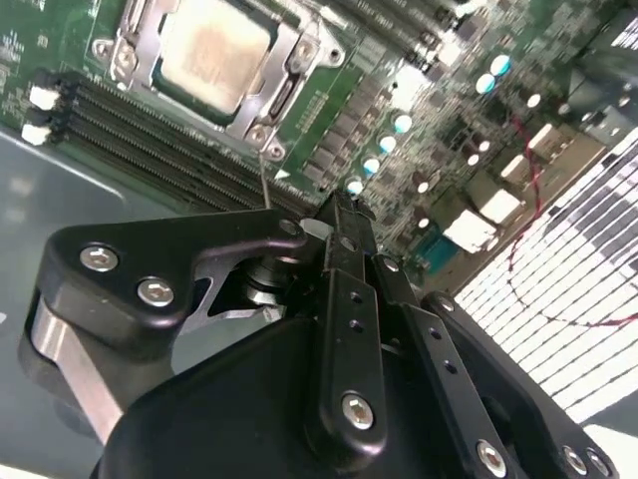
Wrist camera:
Prompt: Distance of pixel (238, 184) from the lens (cm)? Don't use digits.
Response: Twenty-two centimetres

Prompt: whats closer to the camera pixel (275, 192) or pixel (322, 39)
Response: Pixel (322, 39)

Prompt: hey which is further back, pixel (313, 183) or pixel (612, 128)
Response: Pixel (313, 183)

Prompt: Is distance camera to pixel (70, 79) smaller than 40 centimetres?
Response: Yes

Prompt: Give me the range from the camera to pixel (540, 153). Answer in cm. Don't use digits.
Response: Nineteen centimetres

Prompt: Give the 3D distance separating pixel (540, 153) and pixel (70, 79). Answer in cm. Don't use digits.
Response: Twenty-three centimetres

